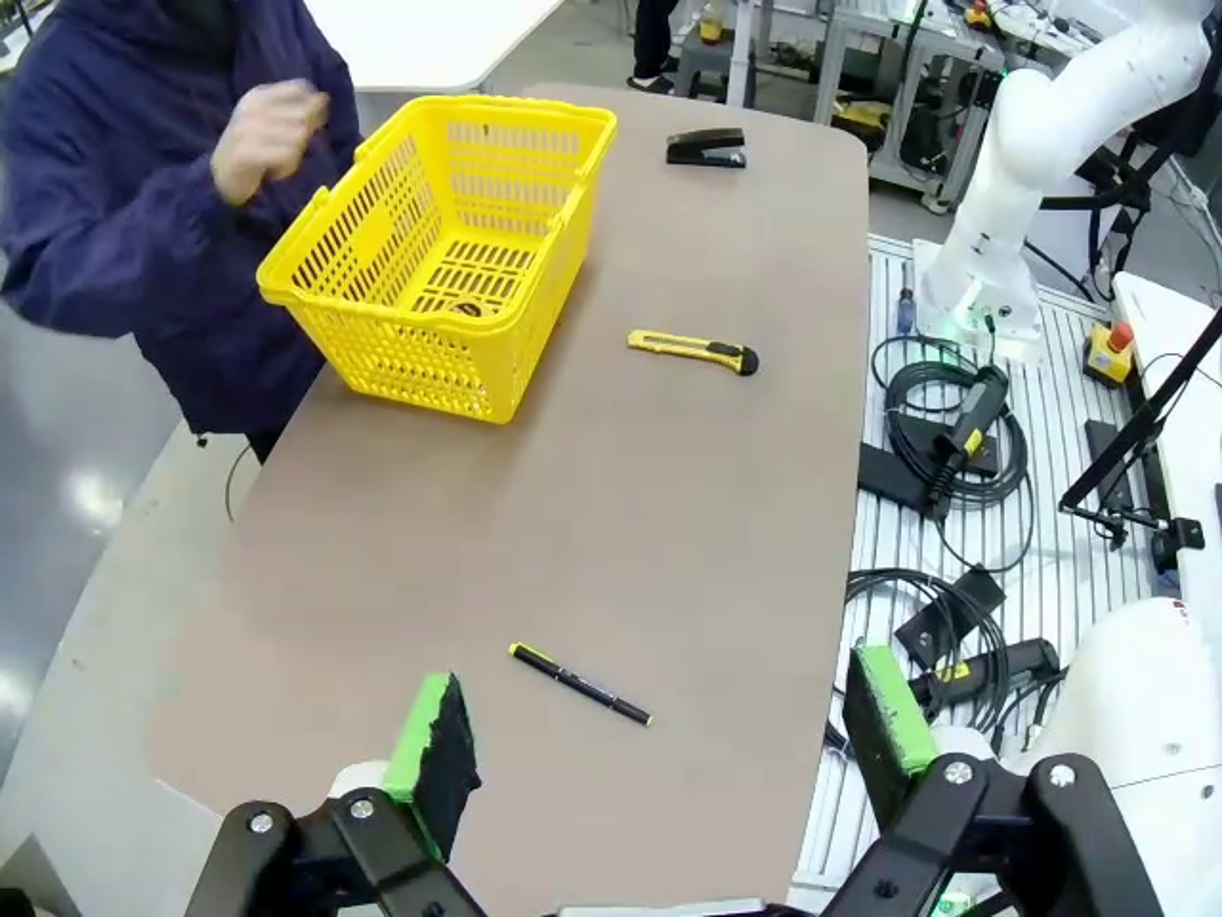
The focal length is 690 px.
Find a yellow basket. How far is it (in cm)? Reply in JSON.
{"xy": [426, 272], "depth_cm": 81.2}
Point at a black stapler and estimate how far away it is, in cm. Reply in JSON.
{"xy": [697, 148], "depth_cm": 93.4}
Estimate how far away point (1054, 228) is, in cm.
190.0
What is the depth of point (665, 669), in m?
0.567
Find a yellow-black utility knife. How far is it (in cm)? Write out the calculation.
Pixel: (736, 358)
Opposite edges: (631, 333), (759, 364)
Size in the image = sqrt((759 - 631)^2 + (364 - 333)^2) = 132 px
Real size ≈ 14.5 cm
Distance from the camera = focal length * real size / size in the image = 690 * 14.5 / 132 = 75.8 cm
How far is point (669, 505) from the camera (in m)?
0.651
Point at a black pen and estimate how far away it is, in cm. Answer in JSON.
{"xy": [520, 650], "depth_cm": 56.7}
